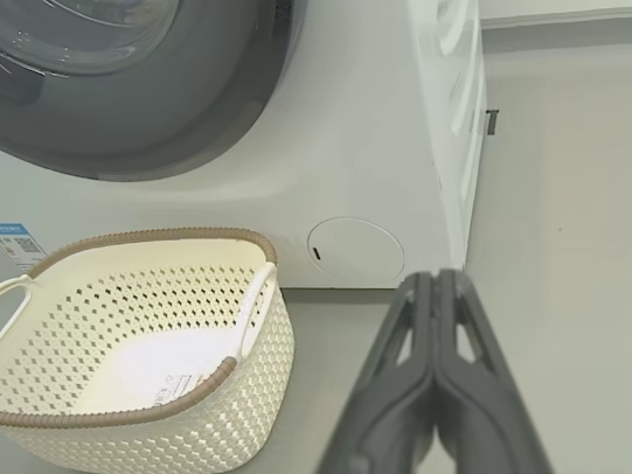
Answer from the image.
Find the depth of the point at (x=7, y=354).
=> 0.632 m
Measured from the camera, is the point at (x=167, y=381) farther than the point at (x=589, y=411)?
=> yes
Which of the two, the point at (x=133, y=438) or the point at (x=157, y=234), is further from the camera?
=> the point at (x=157, y=234)
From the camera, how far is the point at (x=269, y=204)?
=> 0.613 m
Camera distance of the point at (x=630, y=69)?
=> 0.923 m
